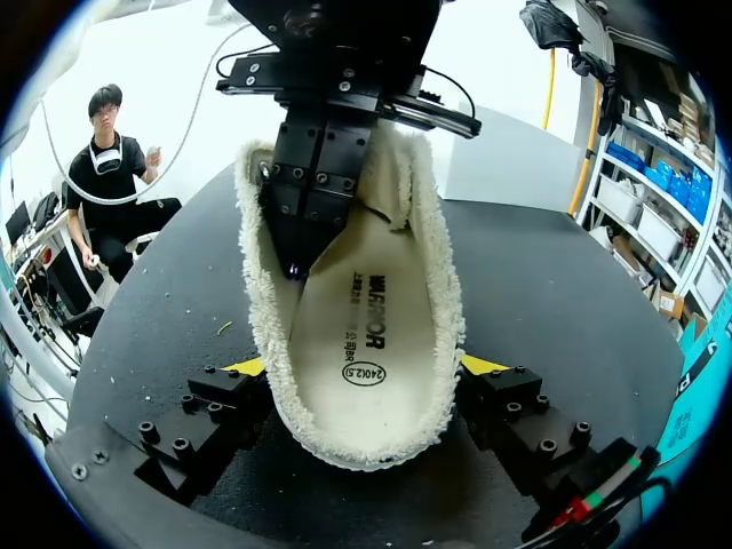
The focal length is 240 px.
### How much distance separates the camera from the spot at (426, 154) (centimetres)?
In this image, the depth of the spot at (426, 154) is roughly 9.7 cm.

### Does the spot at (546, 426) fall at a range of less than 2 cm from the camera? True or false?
false

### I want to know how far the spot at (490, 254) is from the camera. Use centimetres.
From the lens, the spot at (490, 254) is about 21.2 cm away.

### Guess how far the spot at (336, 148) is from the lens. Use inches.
The distance from the camera to the spot at (336, 148) is 3.8 in.

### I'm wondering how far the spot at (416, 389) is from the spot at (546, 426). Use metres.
The 3D distance between the spot at (546, 426) and the spot at (416, 389) comes to 0.051 m.

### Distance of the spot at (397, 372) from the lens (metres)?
Along the camera's viewing axis, the spot at (397, 372) is 0.091 m out.

